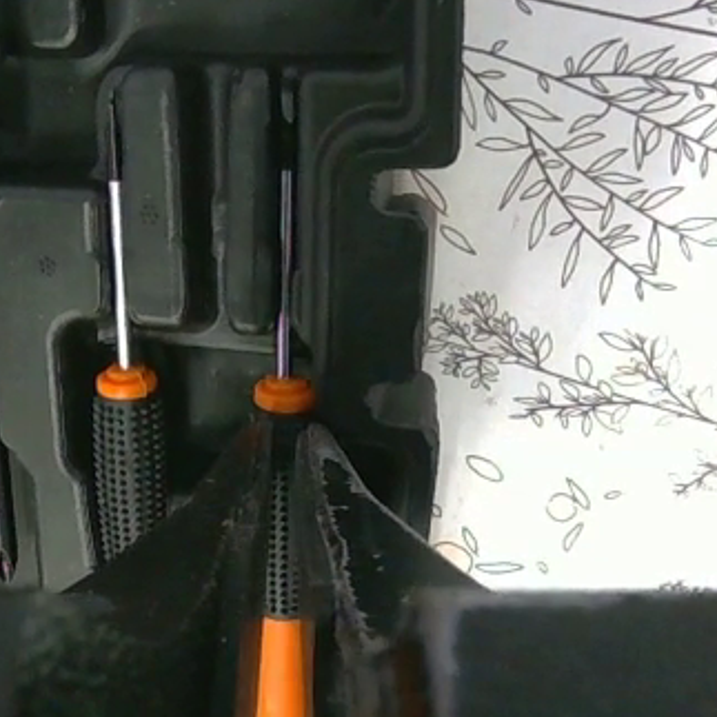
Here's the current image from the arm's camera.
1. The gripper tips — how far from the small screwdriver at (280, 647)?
42 mm.
